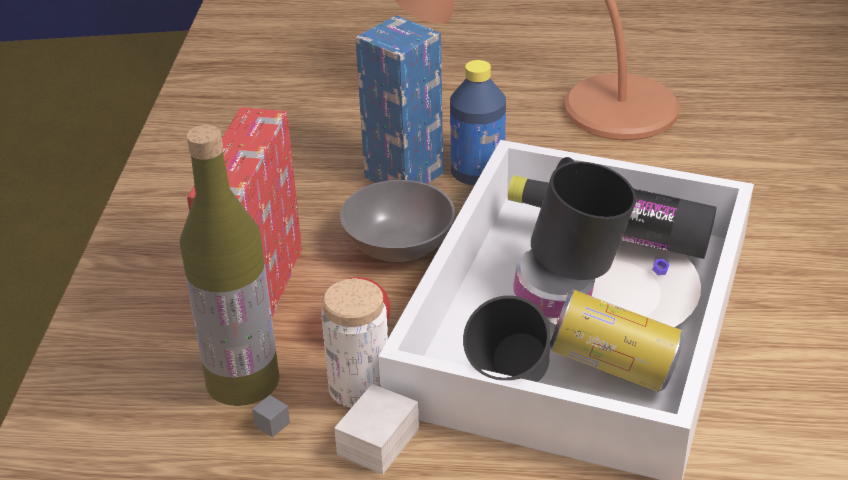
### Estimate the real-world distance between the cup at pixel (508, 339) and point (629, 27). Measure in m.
about 0.77 meters

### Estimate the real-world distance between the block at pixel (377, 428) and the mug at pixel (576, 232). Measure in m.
about 0.29 meters

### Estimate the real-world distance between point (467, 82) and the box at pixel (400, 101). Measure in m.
about 0.09 meters

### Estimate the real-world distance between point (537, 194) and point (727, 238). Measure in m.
about 0.22 meters

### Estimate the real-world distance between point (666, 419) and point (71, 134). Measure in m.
about 2.58 meters

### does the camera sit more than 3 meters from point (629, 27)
no

